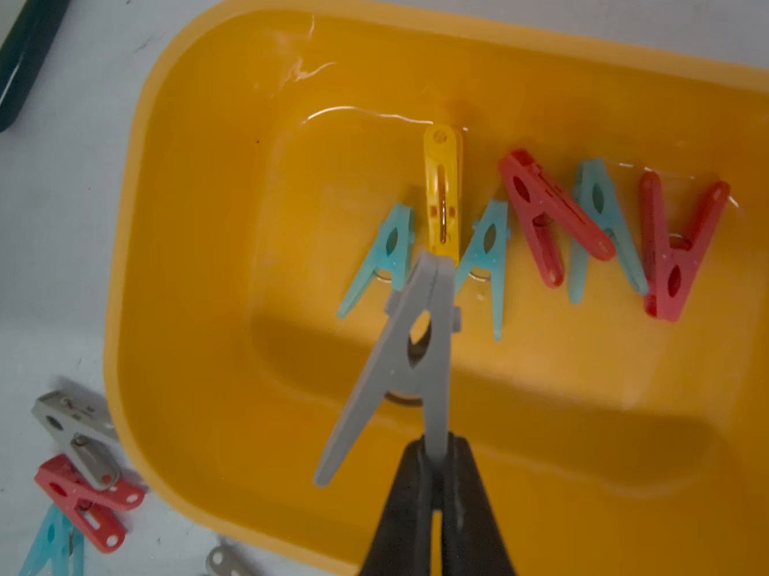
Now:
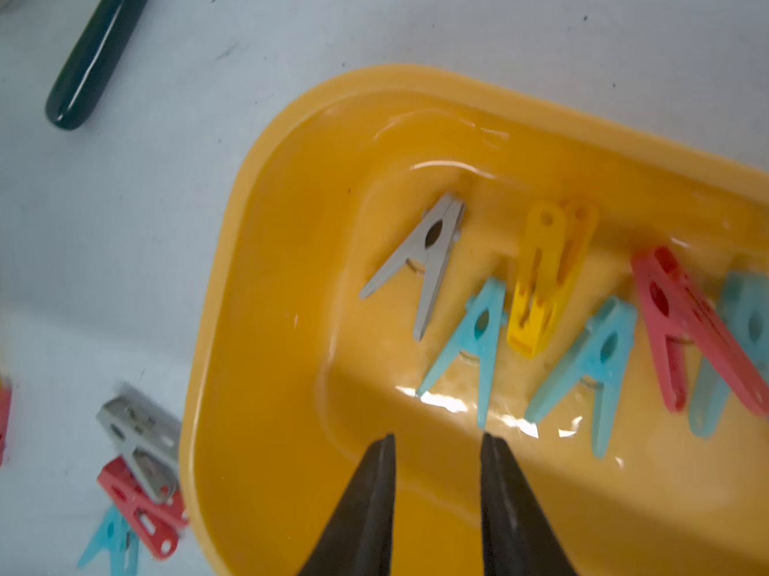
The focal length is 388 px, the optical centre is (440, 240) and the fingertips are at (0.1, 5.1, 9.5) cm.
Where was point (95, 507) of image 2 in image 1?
[35, 520]
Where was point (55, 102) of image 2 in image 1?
out of view
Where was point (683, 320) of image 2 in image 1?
[540, 201]
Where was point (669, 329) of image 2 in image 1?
[533, 213]
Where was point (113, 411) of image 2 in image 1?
[48, 403]
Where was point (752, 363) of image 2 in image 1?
[599, 228]
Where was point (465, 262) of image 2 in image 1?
[371, 193]
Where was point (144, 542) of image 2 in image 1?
[89, 538]
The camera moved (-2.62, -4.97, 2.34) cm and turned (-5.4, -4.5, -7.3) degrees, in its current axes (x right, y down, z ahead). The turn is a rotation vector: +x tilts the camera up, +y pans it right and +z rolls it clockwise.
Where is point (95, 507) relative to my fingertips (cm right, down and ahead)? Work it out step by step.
Match in image 1: (35, 520)
Lens distortion: small
With the camera's turn undone = (35, 520) rotated by (5.4, 4.5, 7.3) degrees = (87, 406)
Shift in y = 406 - 507 = -101 px
Pixels from centre = 406 - 240 = 166 px
Depth = (focal length * move down - pixels from centre * move ahead) / shift = (388 * (-4.97) - 166 * 2.34) / (-101) = (-1928.36 - 388.44) / (-101) = -2316.8 / (-101) = 22.9 cm
Right of the camera: about -20.4 cm
Down from the camera: about 14.8 cm
From the fingertips = (right, down, depth) - fingertips = (-20.4, 14.8, 22.9) - (0.1, 5.1, 9.5) = (-20.5, 9.7, 13.4) cm
Between the fingers? no
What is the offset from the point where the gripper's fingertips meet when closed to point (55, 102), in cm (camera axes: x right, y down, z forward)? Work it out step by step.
Match in image 1: out of view, so can't triangulate
Estimated depth: about 18.1 cm
Right of the camera: about -18.1 cm
Down from the camera: about -6.0 cm
From the fingertips = (right, down, depth) - fingertips = (-18.1, -6.0, 18.1) - (0.1, 5.1, 9.5) = (-18.2, -11.1, 8.6) cm
Between the fingers? no
